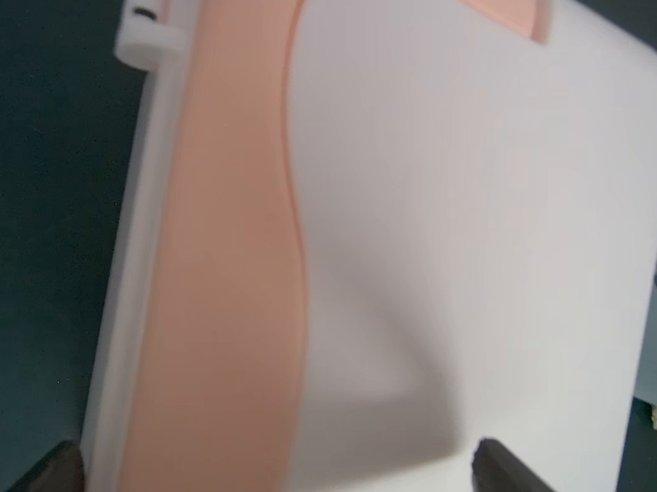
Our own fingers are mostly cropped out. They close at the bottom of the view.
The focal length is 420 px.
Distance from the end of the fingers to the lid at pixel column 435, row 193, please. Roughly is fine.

approx. 0.07 m

